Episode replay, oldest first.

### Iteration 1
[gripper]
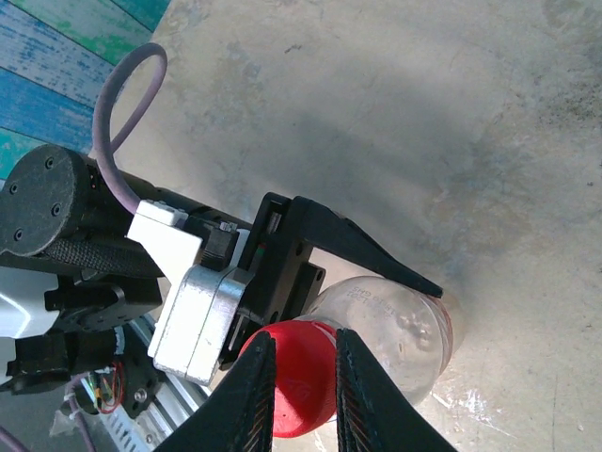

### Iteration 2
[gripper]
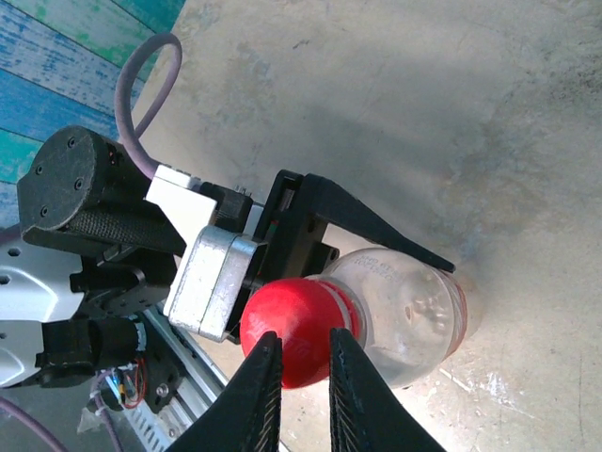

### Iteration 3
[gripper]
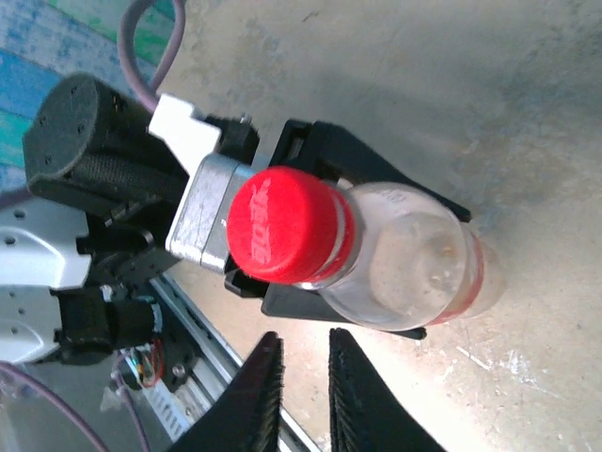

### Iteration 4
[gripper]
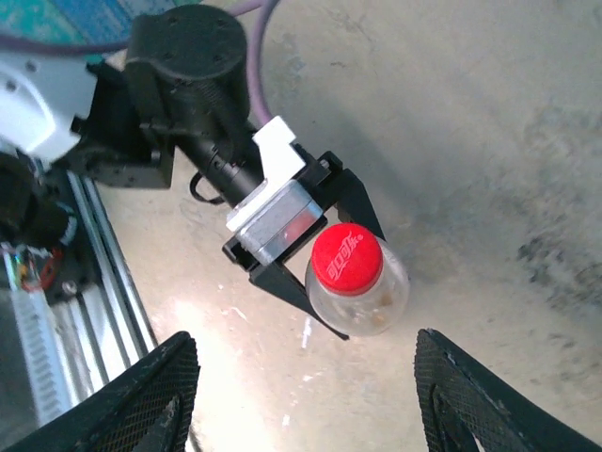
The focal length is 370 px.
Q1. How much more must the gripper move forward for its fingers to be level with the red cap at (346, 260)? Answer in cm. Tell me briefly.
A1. 5.6 cm ahead.

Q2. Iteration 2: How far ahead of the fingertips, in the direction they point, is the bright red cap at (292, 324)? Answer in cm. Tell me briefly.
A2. Around 0.5 cm forward.

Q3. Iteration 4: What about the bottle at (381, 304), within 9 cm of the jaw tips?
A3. No.

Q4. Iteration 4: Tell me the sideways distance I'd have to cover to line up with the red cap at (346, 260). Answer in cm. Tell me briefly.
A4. Roughly 1.6 cm to the right.

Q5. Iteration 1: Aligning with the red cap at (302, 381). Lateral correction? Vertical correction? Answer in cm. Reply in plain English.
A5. 0.1 cm to the left and 0.9 cm down, then it's aligned.

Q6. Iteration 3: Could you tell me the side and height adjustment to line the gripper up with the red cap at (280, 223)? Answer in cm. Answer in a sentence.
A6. Go 0.7 cm to the left and 3.3 cm up.

